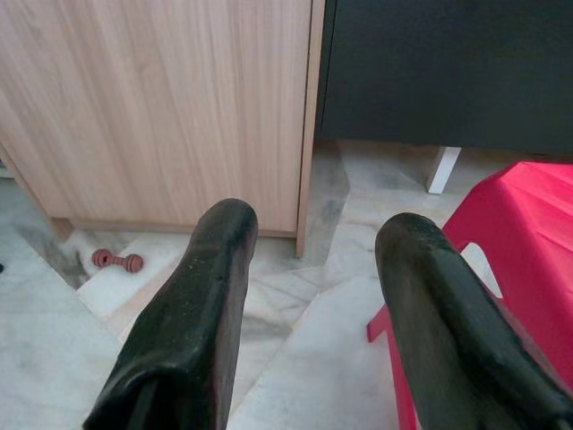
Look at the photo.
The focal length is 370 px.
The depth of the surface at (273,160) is sixty-four centimetres.
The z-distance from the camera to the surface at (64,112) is fifty-nine centimetres.
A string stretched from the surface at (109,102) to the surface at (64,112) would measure nine centimetres.
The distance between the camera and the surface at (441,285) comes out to seven centimetres.
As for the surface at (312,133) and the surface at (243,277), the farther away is the surface at (312,133).
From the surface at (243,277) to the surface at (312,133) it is fifty-three centimetres.
